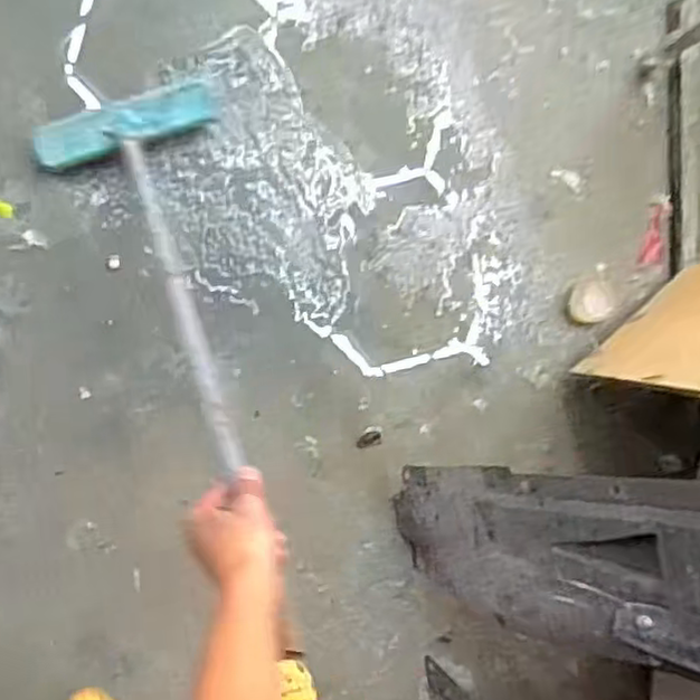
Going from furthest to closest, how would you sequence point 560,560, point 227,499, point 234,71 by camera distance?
point 234,71 → point 560,560 → point 227,499

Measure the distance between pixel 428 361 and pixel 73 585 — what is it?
0.615 m

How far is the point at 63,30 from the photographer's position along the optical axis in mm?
1060

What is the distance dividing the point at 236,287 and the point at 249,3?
0.389 metres

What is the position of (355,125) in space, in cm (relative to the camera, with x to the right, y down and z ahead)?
(-0.7, -30.7, 113.2)

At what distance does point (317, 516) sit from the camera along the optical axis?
3.561ft

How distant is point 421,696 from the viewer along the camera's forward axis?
109.4 centimetres

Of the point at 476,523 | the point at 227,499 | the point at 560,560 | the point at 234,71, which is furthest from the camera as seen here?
the point at 234,71

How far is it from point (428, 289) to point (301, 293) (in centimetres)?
18.0

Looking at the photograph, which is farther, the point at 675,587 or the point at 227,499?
the point at 675,587

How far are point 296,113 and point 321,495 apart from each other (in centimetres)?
54.8

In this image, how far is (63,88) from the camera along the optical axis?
41.40 inches

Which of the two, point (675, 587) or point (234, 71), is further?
point (234, 71)

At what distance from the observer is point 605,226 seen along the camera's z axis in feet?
3.902

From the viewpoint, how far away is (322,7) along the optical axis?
1.117 metres

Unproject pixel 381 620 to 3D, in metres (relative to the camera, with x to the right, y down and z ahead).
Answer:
(0.045, 0.407, 1.092)

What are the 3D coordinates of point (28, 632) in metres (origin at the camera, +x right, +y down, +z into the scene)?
(-0.471, 0.416, 0.975)

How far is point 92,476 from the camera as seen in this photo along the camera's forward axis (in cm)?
101.6

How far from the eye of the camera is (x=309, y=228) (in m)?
1.114

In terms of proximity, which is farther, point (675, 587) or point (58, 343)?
point (58, 343)

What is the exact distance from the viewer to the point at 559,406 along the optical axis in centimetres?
116.8

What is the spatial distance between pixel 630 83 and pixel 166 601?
0.973 metres

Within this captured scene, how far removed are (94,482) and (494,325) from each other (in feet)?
2.040
